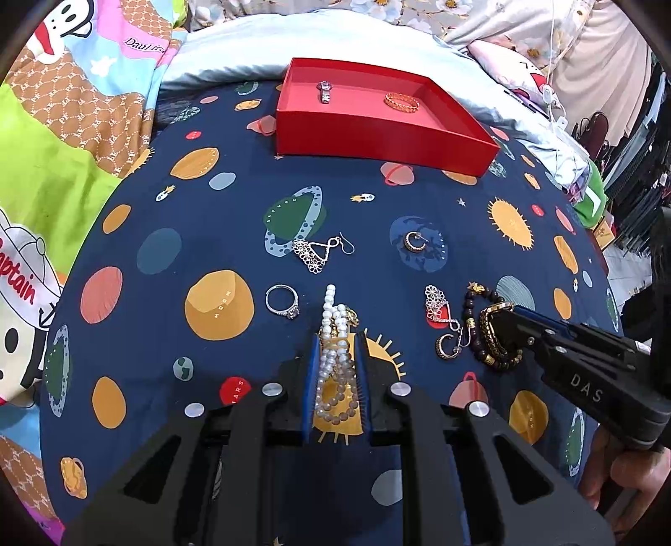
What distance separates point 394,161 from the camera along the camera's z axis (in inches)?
9.56

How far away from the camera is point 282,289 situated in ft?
0.528

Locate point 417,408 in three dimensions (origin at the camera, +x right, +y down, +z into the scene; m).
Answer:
(0.025, 0.041, 0.068)

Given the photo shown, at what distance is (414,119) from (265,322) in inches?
13.59

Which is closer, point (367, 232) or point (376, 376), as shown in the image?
point (376, 376)

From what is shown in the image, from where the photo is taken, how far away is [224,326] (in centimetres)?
14.3

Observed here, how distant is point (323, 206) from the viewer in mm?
200

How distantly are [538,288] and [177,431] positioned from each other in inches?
11.08

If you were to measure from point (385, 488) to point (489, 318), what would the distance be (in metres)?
0.132

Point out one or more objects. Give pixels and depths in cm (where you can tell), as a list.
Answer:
- red tray (377, 130): 21.0 cm
- pearl bracelet (333, 336)

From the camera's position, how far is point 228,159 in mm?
219

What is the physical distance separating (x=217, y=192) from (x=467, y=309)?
219 mm

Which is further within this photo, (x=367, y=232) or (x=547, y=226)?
(x=547, y=226)

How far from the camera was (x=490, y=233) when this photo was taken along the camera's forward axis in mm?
216

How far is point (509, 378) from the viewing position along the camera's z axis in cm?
14.8

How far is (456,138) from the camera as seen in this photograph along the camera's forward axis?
0.704 feet

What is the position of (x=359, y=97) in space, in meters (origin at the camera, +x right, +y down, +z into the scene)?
(0.036, -0.271, 0.331)

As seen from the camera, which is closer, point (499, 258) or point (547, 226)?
point (499, 258)
